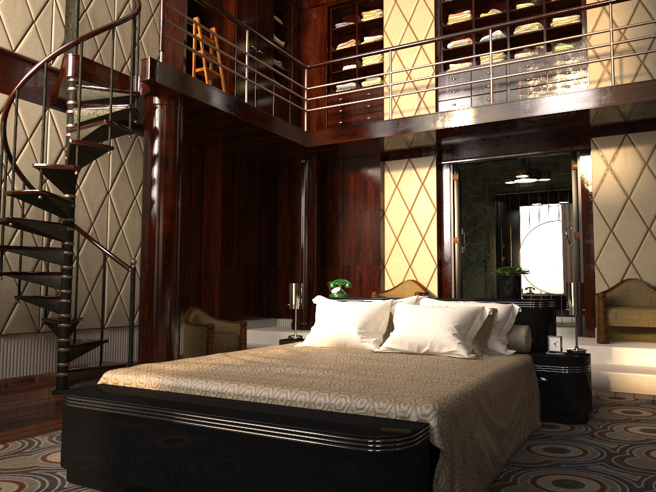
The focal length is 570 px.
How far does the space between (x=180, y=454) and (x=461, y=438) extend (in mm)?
893

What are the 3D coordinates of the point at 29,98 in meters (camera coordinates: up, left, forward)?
(1.16, 2.34, 4.46)

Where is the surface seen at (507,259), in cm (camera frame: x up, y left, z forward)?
(-17, -236, 748)

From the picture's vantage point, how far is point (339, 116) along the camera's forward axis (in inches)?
264

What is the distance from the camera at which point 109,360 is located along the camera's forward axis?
4946 mm

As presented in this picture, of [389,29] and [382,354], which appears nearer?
[382,354]

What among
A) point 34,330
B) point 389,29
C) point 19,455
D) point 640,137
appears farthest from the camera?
point 389,29

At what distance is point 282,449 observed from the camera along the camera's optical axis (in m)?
1.62

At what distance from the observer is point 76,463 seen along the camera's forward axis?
6.64 ft

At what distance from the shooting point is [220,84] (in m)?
5.97

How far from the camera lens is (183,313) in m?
5.73

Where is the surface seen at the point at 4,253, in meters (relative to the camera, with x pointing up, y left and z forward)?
(-0.05, 2.37, 4.15)

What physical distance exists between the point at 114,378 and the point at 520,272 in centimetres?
235

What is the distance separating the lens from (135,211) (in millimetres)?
5237

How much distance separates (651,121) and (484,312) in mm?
3218

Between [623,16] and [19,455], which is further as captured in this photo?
[623,16]

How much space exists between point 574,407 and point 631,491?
1.01 meters

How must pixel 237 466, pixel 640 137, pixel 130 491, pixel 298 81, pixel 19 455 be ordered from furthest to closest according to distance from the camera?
pixel 298 81
pixel 640 137
pixel 19 455
pixel 130 491
pixel 237 466

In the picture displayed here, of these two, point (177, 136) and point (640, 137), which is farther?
point (640, 137)

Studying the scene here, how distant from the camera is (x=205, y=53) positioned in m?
5.49

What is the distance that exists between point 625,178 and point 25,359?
17.3 feet

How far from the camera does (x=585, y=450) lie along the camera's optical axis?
8.30 feet

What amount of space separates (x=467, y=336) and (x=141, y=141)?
3.75m
